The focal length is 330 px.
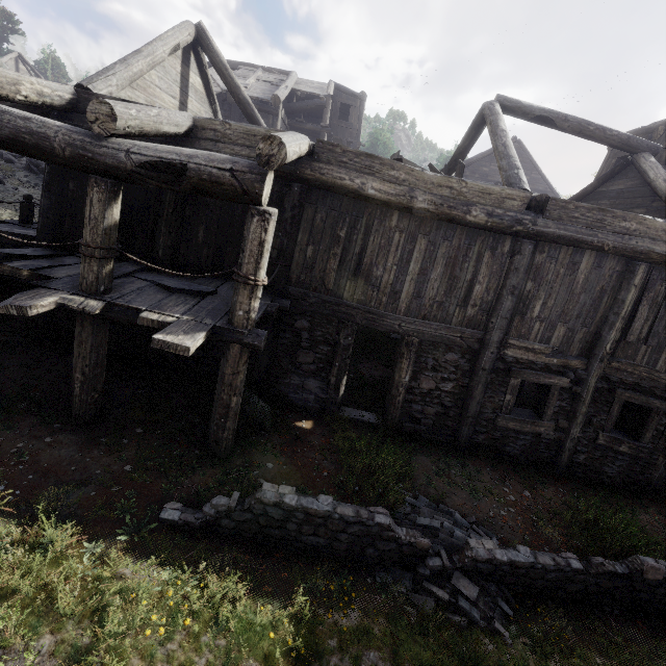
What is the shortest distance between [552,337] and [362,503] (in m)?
5.36

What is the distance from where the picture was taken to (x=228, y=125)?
6340 mm

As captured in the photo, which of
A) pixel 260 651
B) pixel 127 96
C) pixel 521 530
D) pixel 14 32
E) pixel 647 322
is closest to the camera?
pixel 260 651

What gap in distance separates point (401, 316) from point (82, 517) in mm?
6128

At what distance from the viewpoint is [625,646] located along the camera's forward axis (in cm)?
452

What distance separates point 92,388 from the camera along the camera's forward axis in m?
5.48

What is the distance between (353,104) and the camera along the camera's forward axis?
2194cm

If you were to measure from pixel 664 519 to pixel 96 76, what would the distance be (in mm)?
15549

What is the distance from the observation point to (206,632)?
11.2ft

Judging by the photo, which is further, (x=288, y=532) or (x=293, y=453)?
(x=293, y=453)

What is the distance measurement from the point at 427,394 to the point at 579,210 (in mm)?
4801

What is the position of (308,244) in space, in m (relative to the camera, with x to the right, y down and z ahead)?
(-0.50, -1.83, 6.84)

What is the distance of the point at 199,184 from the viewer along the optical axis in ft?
14.7

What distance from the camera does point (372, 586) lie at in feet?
14.4

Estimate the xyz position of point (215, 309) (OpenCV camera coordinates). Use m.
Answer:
(-1.93, -0.39, 5.48)

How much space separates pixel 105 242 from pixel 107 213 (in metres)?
0.41

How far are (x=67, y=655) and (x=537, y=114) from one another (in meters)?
14.5

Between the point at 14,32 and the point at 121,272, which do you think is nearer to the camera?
the point at 121,272

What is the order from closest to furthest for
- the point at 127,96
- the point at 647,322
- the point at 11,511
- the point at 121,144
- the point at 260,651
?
the point at 260,651 → the point at 11,511 → the point at 121,144 → the point at 647,322 → the point at 127,96

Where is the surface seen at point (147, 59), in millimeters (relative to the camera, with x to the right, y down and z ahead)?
(-4460, -6559, 7996)

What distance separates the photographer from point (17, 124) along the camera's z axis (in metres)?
4.40

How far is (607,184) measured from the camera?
36.1ft
